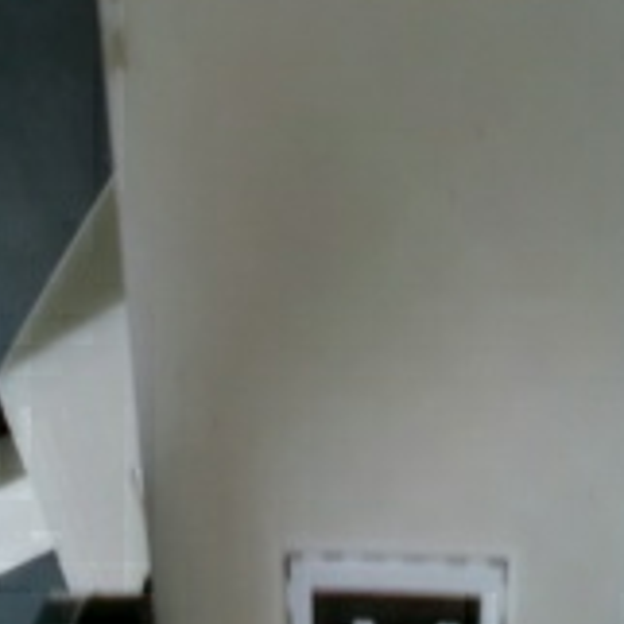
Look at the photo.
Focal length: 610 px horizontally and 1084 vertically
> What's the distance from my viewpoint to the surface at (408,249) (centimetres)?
roughly 6.1cm
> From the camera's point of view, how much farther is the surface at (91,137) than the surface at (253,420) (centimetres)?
roughly 17.5cm
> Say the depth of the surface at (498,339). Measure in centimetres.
roughly 6.2cm
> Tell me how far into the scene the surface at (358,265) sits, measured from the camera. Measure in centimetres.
roughly 6.2cm
